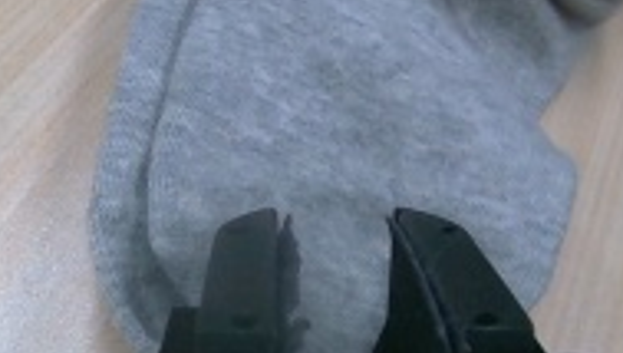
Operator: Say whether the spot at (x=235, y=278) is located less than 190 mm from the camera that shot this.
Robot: Yes.
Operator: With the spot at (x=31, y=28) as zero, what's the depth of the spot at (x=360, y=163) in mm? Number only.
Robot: -28
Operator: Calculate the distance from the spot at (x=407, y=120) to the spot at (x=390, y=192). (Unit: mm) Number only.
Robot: 17
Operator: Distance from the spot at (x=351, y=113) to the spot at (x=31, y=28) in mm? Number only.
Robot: 69
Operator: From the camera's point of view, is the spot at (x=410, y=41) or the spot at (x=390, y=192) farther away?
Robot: spot at (x=410, y=41)
